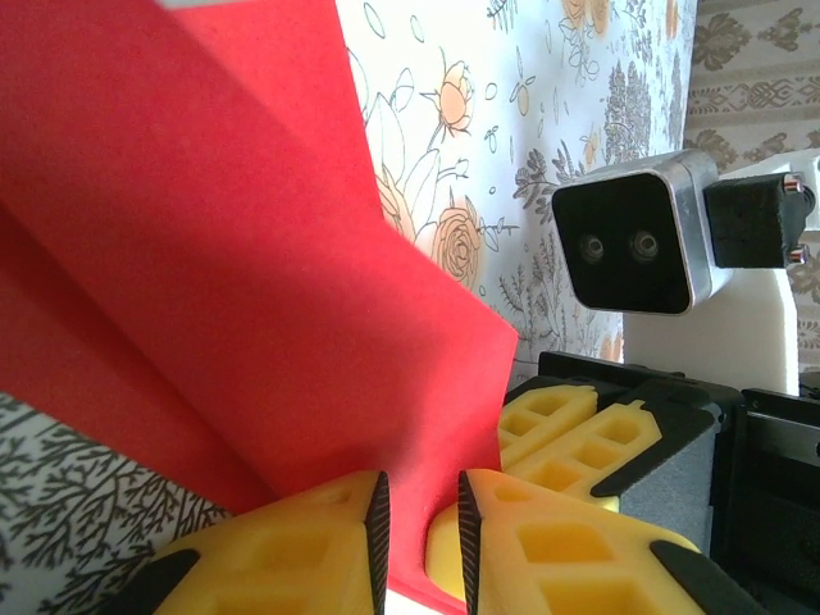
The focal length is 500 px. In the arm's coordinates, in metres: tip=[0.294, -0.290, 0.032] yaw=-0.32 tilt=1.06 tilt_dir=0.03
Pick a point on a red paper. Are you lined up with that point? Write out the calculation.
Red paper: at (232, 256)
Where the gripper would land, going straight down: (401, 484)
Error right in the image ≈ -0.030 m
Error up in the image ≈ 0.045 m
Image right, in the arm's axes = (cos(yaw), sin(yaw)) = (cos(-0.32), sin(-0.32)) = (0.949, -0.315)
Image up, in the arm's axes = (-sin(yaw), cos(yaw)) = (0.315, 0.949)
Move = error right * image right + error up * image up = -0.030 * (0.949, -0.315) + 0.045 * (0.315, 0.949) = (-0.014, 0.052) m
Goal = tip + move = (0.294, -0.290) + (-0.014, 0.052) = (0.280, -0.238) m
Length of the move = sqrt((-0.014)^2 + 0.052^2) = 0.054 m
Lined up (within 0.02 m)? 0.054 >= 0.02, so no
